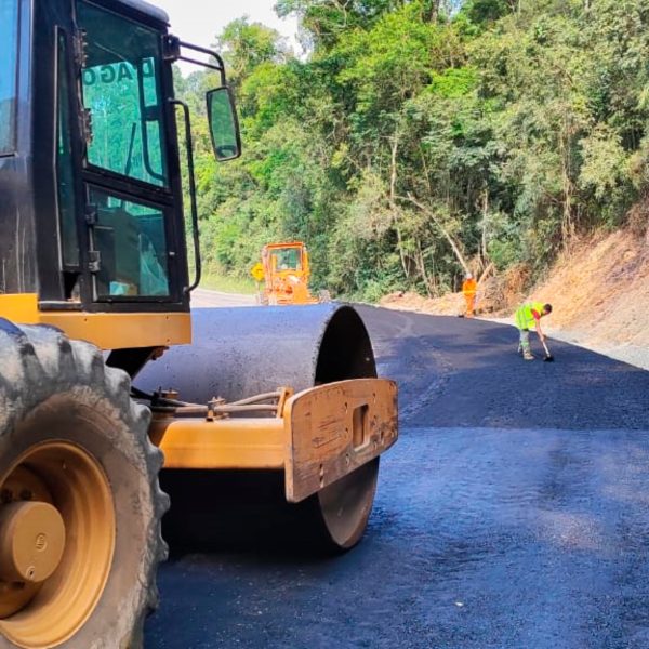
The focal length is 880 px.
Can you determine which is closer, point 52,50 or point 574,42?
point 52,50

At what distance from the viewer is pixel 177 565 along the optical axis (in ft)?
14.3

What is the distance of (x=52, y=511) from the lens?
2494 mm

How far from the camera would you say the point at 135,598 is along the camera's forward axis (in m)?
2.67

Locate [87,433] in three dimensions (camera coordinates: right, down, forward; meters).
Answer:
(-0.71, 0.32, 2.60)

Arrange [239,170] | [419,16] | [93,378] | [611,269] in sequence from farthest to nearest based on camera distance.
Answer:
[239,170] > [419,16] > [611,269] > [93,378]

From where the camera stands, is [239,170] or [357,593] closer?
[357,593]

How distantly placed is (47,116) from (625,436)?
6.12 meters

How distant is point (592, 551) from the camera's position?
4555mm

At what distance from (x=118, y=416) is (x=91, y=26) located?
1484 mm

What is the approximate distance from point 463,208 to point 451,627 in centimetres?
3207

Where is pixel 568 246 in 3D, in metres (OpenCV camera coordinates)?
(7.46, -2.40, 26.77)

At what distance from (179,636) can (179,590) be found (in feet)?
1.71

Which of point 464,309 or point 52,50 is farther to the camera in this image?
point 464,309

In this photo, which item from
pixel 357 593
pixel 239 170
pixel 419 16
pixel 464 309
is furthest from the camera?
pixel 239 170

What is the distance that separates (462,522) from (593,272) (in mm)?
19815

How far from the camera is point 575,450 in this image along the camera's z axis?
7.14m

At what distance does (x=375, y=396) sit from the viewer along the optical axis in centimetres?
450

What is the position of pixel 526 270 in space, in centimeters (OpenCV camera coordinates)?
(671, -178, 2909)

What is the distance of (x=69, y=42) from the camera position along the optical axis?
3033mm

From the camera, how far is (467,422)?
8539 millimetres

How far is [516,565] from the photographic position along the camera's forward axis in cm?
439

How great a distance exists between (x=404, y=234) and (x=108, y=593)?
33.6 meters
